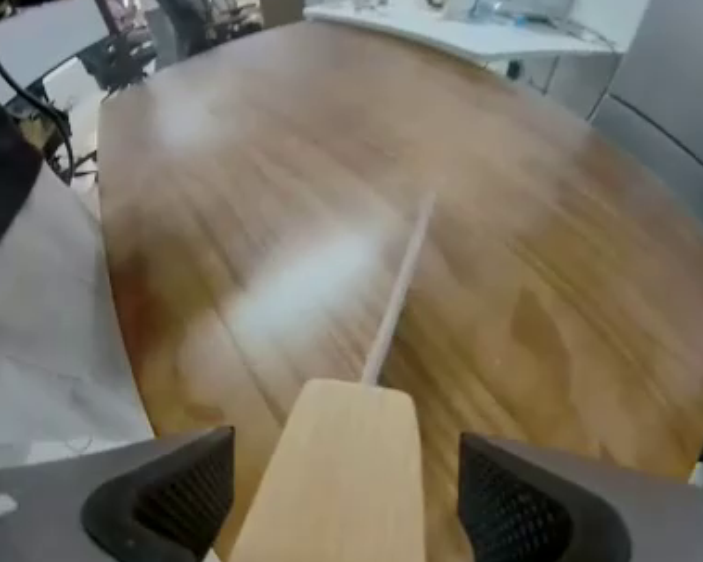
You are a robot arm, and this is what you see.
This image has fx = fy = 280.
For this image, determine the depth of the spot at pixel (314, 123).
12.1 inches
Check which of the spot at pixel (217, 466) and the table seen at (524, 240) is farther from the camera.
the table seen at (524, 240)
What's the depth of the spot at pixel (288, 253) in this frame?
8.3 inches
Guess how far the spot at pixel (292, 173) is from the lens.
10.2 inches
Which of the spot at pixel (527, 216) and the spot at pixel (219, 334) is at the greater distance from the camera?
the spot at pixel (527, 216)
What's the 3D distance the table seen at (524, 240) to the spot at pixel (219, 334)?
9.7 inches
the camera and the spot at pixel (590, 236) less than 3.9 inches apart?
no
how far between the spot at pixel (217, 466) and the spot at pixel (527, 216)
10.8 inches
